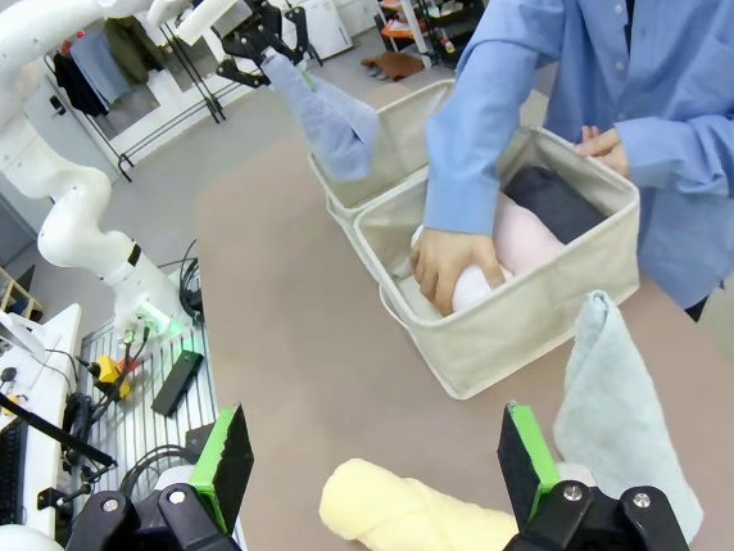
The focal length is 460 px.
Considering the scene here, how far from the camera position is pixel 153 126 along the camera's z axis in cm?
415.7

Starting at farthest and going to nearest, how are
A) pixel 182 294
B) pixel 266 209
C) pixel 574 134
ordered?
1. pixel 182 294
2. pixel 266 209
3. pixel 574 134

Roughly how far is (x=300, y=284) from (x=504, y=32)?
48.3 cm

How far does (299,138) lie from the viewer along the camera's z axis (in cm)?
109.3

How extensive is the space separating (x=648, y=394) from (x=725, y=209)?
33.9cm

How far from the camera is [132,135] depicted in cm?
410.8

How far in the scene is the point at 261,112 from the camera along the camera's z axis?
3.81m

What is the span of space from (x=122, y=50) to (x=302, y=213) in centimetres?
377.0

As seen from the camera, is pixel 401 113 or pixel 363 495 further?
pixel 401 113

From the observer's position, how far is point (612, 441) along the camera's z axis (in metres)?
0.33

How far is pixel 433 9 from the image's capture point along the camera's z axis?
2.74 meters

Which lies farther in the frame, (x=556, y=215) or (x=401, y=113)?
(x=401, y=113)

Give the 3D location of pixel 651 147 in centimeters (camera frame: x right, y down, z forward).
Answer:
(30.9, -14.2, 42.8)

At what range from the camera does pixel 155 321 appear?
100.0cm

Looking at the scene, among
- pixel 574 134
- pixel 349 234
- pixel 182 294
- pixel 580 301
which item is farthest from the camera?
pixel 182 294

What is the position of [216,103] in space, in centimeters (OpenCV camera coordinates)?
(-146.4, -168.4, 416.5)

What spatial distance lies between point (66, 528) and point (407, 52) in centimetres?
362.9

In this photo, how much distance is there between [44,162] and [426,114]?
29.79 inches

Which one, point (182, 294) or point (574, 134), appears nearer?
point (574, 134)

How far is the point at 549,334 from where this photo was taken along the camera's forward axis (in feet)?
1.61

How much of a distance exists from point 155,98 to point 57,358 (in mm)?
3796

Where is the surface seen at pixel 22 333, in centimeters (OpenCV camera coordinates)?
(-78.8, 12.5, 85.1)

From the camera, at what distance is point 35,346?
34.62 inches
